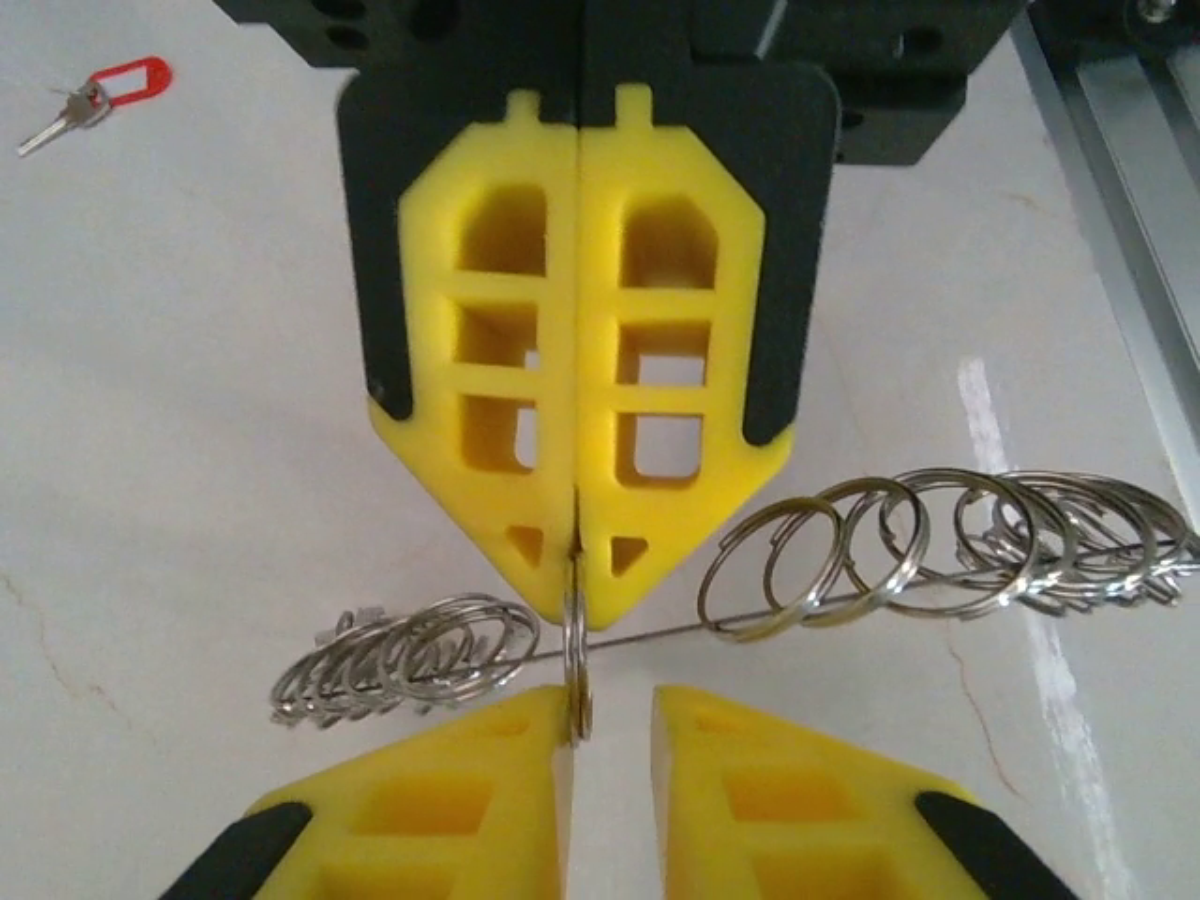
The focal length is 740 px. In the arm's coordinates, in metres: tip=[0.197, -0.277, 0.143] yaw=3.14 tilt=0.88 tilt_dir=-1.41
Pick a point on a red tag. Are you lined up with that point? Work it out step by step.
Red tag: pixel (132, 83)
Where the gripper would land if it went straight down: (702, 749)
Offset right in the picture ~ -0.266 m
Offset up in the picture ~ 0.315 m
Picture right, in the arm's axes = (cos(yaw), sin(yaw)) = (cos(3.14), sin(3.14)) = (-1.000, 0.002)
Picture up, in the arm's axes = (-sin(yaw), cos(yaw)) = (-0.002, -1.000)
Move = offset right * picture right + offset up * picture up = -0.266 * (-1.000, 0.002) + 0.315 * (-0.002, -1.000) = (0.265, -0.316) m
Goal = tip + move = (0.197, -0.277) + (0.265, -0.316) = (0.462, -0.593) m
Length of the move = sqrt(0.265**2 + (-0.316)**2) = 0.412 m
Lined up (within 0.02 m)? 0.412 >= 0.02, so no
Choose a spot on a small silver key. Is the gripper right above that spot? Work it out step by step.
Small silver key: pixel (89, 104)
Where the gripper would land if it went straight down: (702, 749)
Offset right in the picture ~ -0.285 m
Offset up in the picture ~ 0.304 m
Picture right, in the arm's axes = (cos(yaw), sin(yaw)) = (cos(3.14), sin(3.14)) = (-1.000, 0.002)
Picture up, in the arm's axes = (-sin(yaw), cos(yaw)) = (-0.002, -1.000)
Move = offset right * picture right + offset up * picture up = -0.285 * (-1.000, 0.002) + 0.304 * (-0.002, -1.000) = (0.284, -0.305) m
Goal = tip + move = (0.197, -0.277) + (0.284, -0.305) = (0.481, -0.582) m
Length of the move = sqrt(0.284**2 + (-0.305)**2) = 0.417 m
Lined up (within 0.02 m)? 0.417 >= 0.02, so no
